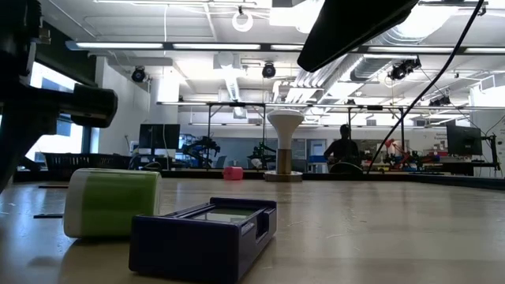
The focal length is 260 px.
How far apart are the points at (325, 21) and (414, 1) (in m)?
0.047
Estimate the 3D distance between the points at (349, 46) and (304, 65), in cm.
3.7
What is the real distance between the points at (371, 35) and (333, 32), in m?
0.038
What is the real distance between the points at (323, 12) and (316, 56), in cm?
2.6
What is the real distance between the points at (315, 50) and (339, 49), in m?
0.016
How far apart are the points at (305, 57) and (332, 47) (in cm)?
1.8
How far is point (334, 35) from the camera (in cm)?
16.0
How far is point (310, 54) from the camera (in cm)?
17.2
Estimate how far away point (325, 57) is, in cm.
16.8
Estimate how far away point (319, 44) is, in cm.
16.6
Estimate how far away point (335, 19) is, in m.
0.156
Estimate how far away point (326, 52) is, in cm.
16.6
